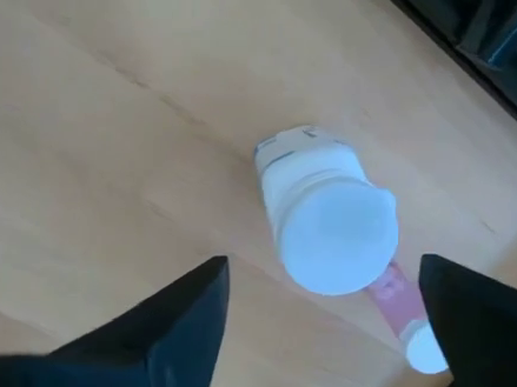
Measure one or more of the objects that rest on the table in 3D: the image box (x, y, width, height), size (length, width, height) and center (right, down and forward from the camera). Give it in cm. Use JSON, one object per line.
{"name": "white pill bottle", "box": [254, 126, 144, 169], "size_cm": [4.6, 3.9, 8.0], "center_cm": [2.1, 0.0, 15.5]}

